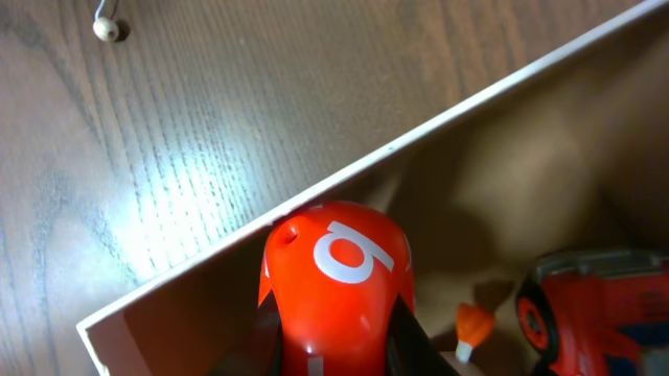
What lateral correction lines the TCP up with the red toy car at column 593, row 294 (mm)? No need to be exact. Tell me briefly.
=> I'd say 103 millimetres to the right.
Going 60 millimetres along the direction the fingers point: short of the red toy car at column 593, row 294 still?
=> nope
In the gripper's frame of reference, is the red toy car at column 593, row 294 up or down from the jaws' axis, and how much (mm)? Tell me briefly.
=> It's 22 millimetres down.
